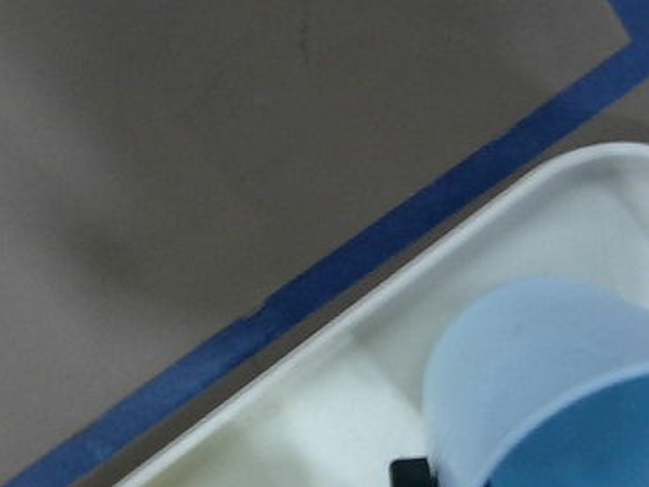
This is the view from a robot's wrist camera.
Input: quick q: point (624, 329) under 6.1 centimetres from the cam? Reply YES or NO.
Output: NO.
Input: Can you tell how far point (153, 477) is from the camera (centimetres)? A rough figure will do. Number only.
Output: 21
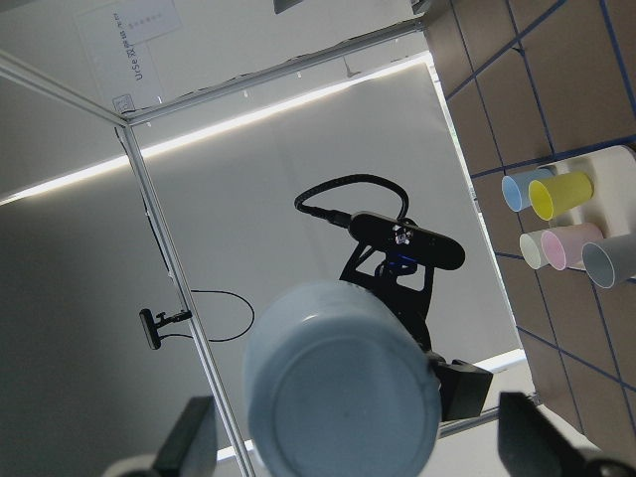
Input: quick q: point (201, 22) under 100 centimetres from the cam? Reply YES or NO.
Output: NO.
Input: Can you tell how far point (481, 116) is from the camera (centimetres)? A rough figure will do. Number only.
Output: 116
